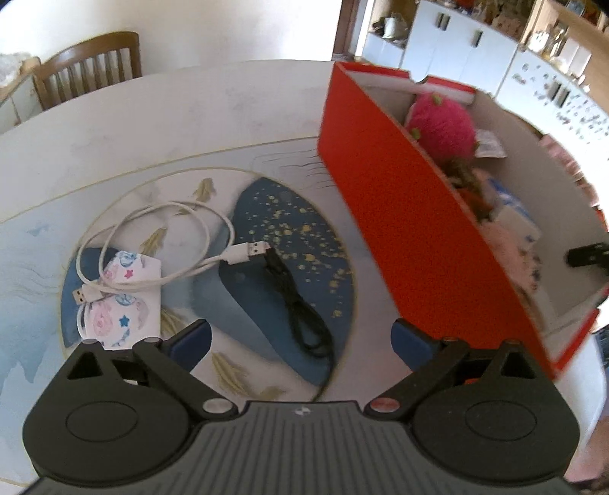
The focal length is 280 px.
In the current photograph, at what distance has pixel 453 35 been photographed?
142.4 cm

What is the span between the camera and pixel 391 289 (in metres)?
0.215

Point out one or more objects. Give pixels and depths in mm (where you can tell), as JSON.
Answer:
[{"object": "table", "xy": [152, 114], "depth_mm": 325}, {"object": "wooden chair", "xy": [91, 72], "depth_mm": 689}, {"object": "patterned face mask", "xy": [121, 300], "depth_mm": 182}, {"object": "red cardboard box", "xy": [400, 198], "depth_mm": 175}, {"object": "black cable", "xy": [300, 312]}, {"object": "white USB cable", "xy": [160, 243]}]

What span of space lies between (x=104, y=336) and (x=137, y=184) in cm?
15.8

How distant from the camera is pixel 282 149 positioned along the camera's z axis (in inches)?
11.87

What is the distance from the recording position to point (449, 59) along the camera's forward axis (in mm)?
1577

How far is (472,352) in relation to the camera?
8.1 cm

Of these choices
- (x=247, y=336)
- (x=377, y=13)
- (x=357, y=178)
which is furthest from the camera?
(x=377, y=13)

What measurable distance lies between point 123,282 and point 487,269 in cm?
23.8

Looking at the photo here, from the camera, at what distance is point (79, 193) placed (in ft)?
0.777

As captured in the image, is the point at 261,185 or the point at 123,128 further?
the point at 123,128

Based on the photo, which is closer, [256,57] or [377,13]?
[256,57]

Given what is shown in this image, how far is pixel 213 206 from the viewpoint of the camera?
24.5 cm

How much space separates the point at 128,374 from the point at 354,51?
331.9 cm

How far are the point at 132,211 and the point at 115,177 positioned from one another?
0.230 ft

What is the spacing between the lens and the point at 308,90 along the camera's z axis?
398 millimetres

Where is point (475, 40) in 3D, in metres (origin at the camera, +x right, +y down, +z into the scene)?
(1.220, -1.498, 1.284)

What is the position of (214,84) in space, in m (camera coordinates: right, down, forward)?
(-0.139, -0.270, 0.382)
